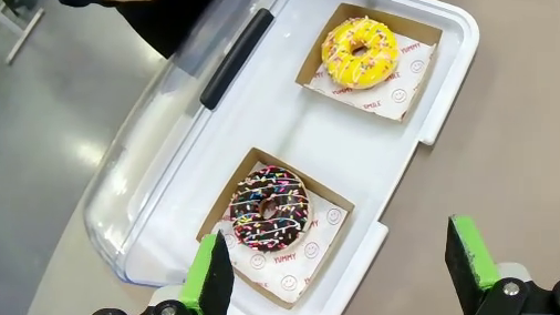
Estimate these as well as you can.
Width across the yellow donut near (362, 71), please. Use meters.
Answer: 0.091 meters
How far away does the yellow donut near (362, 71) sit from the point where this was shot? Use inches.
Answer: 18.2 inches
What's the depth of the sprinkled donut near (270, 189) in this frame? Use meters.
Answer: 0.423 meters
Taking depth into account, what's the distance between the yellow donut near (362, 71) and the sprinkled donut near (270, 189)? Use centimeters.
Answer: 16.9 centimeters
